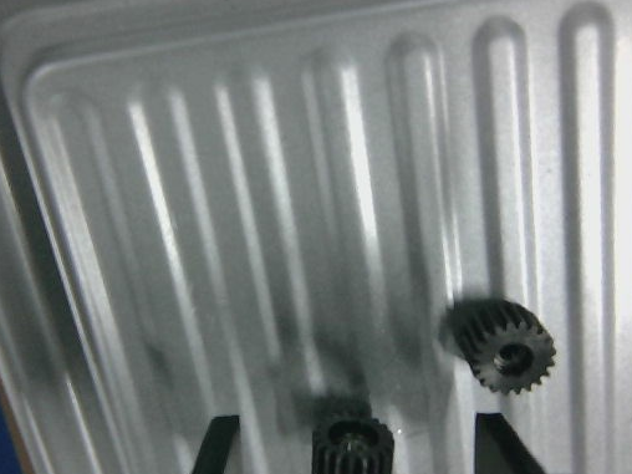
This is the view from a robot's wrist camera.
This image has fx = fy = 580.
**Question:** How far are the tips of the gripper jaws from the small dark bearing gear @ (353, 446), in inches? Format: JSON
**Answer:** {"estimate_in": 0.4}

